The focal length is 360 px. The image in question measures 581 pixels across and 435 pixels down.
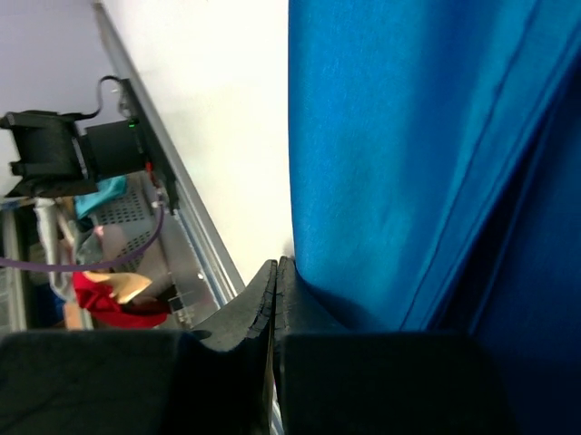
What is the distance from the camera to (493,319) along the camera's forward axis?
6.9 cm

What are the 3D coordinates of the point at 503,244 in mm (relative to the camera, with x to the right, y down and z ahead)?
(38, 4, 64)

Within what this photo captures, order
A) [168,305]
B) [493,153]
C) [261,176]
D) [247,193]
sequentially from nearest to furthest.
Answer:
[493,153]
[261,176]
[247,193]
[168,305]

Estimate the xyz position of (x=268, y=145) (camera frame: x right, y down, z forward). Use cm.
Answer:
(-0.9, -2.7, 13.1)

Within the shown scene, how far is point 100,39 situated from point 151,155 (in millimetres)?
331

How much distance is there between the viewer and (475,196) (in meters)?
0.065

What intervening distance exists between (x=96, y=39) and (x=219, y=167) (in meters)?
0.554

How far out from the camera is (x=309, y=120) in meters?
0.094

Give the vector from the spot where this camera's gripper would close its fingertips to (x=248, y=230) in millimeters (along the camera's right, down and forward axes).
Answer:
(-18, -14, 42)

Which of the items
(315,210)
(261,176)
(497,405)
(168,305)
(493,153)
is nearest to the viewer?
(497,405)

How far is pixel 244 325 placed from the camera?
0.080 meters

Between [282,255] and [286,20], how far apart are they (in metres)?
0.091

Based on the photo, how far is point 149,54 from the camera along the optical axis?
11.53 inches

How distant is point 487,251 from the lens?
2.63 inches

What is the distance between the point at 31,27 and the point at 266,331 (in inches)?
26.93

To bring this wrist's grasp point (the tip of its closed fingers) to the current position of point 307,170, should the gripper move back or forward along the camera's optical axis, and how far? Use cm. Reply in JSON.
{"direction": "back", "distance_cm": 4.8}

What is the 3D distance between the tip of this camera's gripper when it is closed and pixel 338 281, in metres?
0.046

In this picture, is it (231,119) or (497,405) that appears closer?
(497,405)

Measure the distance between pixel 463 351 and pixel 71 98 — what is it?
775mm

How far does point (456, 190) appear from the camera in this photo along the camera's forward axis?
6.8 centimetres

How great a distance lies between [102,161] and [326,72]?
1.257 ft

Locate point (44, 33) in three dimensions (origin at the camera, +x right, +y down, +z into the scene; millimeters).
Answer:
(-387, -292, 554)

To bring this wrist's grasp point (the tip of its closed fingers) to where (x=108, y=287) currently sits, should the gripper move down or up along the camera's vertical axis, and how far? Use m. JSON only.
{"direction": "down", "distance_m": 0.121}

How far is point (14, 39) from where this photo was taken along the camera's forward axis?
542mm

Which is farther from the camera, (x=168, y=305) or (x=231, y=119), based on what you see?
(x=168, y=305)

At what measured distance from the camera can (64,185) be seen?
384 mm
